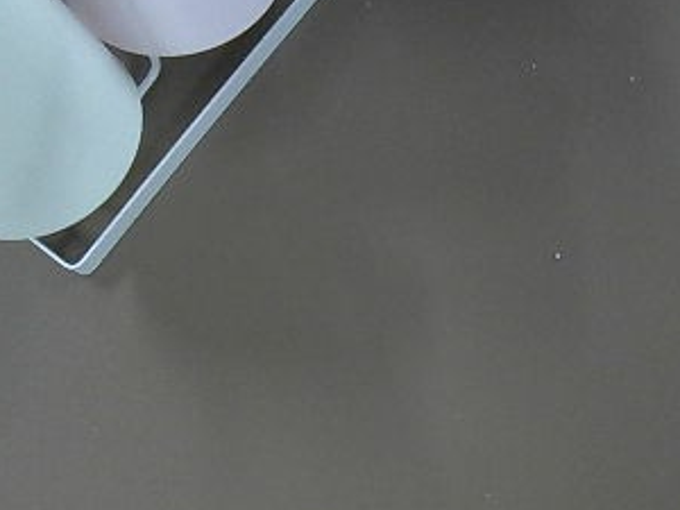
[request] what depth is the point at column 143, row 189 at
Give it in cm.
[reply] Approximately 42.8 cm.
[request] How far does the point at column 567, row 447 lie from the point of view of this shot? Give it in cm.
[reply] Approximately 39.9 cm.
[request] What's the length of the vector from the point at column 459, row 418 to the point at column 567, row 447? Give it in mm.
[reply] Approximately 44 mm.
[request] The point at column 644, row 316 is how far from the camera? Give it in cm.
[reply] Approximately 40.5 cm.
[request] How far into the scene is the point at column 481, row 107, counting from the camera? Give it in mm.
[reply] Approximately 428 mm.
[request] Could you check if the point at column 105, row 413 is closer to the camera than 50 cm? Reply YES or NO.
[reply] YES.
